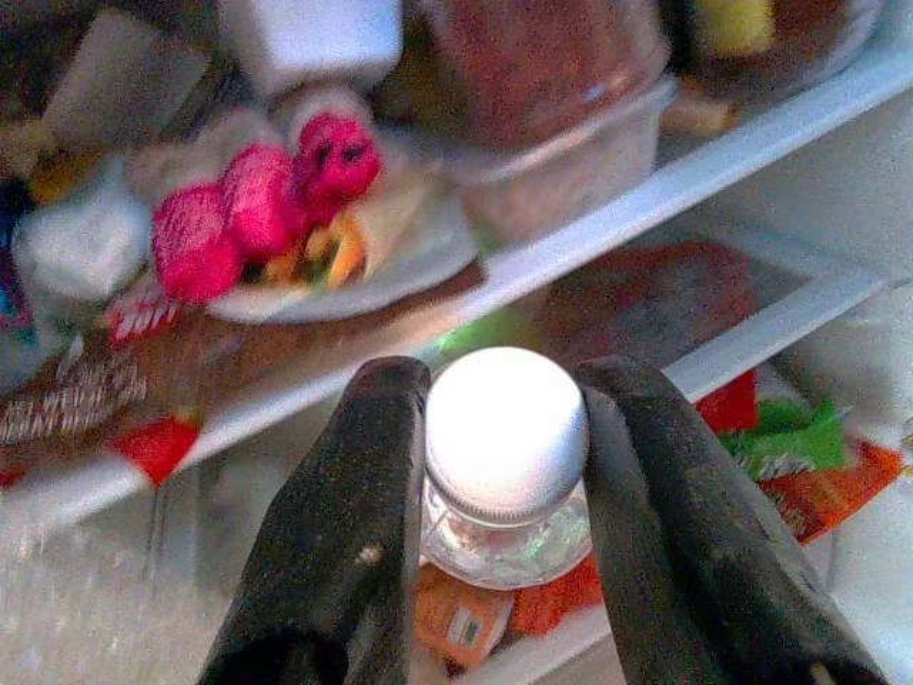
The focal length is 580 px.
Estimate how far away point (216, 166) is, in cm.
27.8
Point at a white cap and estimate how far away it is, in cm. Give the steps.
Location: (505, 417)
Edge pixels: (507, 347), (507, 525)
Size in the image = 525 - 347 = 178 px
Real size ≈ 2.8 cm
Distance from the camera = focal length * real size / size in the image = 580 * 2.8 / 178 = 9.1 cm
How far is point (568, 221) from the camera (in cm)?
28.9
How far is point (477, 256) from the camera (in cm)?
22.6
